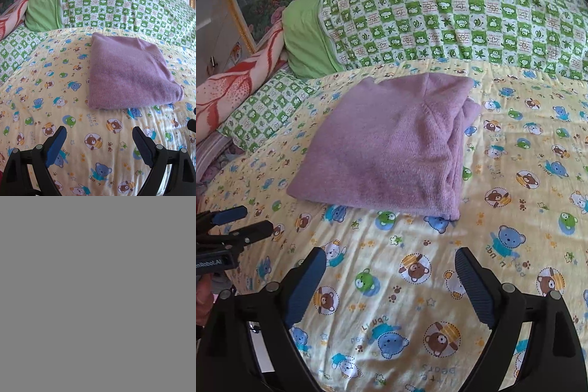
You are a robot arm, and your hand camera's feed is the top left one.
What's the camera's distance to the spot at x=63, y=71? 274 mm.
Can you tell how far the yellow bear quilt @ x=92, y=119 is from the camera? 183 mm.
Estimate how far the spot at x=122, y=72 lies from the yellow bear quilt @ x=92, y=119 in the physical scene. 116 mm.
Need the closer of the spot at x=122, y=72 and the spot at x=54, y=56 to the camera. The spot at x=122, y=72.
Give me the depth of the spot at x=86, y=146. 149 mm.
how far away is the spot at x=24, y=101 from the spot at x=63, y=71 148 mm.
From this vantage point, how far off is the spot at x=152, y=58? 224 mm.
